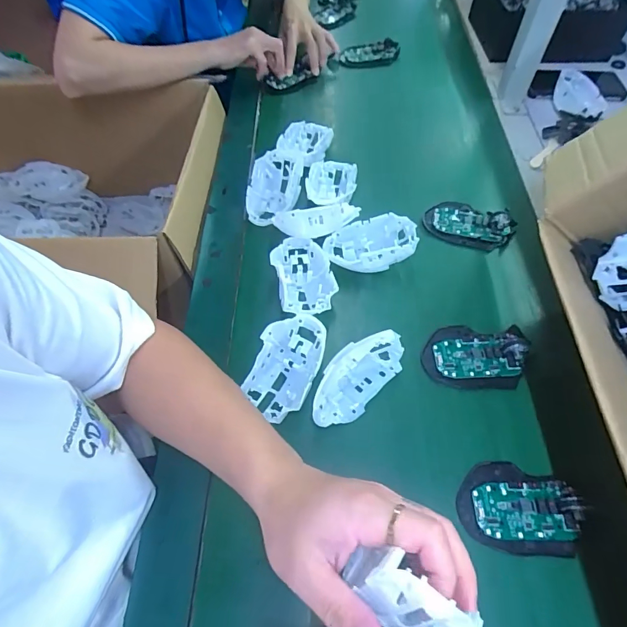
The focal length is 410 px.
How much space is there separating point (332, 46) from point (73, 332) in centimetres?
72.2

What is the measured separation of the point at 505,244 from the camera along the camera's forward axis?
533mm

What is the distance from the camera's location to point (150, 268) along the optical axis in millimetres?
481

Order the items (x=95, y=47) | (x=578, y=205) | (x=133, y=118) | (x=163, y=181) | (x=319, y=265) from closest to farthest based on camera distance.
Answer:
(x=578, y=205) → (x=319, y=265) → (x=95, y=47) → (x=133, y=118) → (x=163, y=181)

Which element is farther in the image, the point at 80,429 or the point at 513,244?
the point at 513,244

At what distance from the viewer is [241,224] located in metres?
0.549

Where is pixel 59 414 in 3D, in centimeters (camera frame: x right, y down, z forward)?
(-17.6, 7.0, 28.1)

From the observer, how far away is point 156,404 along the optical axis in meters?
0.354

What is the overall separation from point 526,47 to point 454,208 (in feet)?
1.072

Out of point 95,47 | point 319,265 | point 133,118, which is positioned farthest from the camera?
point 133,118

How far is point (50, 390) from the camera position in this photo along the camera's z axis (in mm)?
275

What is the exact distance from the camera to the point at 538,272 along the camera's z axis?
52.0cm

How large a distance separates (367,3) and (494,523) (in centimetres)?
103.2

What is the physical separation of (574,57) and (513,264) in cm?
52.1

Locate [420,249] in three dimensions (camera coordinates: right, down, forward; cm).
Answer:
(14.1, -8.5, 53.4)

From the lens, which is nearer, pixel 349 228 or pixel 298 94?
pixel 349 228

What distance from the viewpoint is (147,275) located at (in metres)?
0.482

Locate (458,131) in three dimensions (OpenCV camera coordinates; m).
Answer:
(0.256, -0.321, 0.716)

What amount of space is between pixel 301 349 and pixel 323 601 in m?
0.245

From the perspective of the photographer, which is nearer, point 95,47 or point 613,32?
point 95,47

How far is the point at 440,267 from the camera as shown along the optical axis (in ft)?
1.710

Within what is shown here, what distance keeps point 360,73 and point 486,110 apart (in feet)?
0.776

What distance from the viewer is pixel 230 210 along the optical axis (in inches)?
22.08
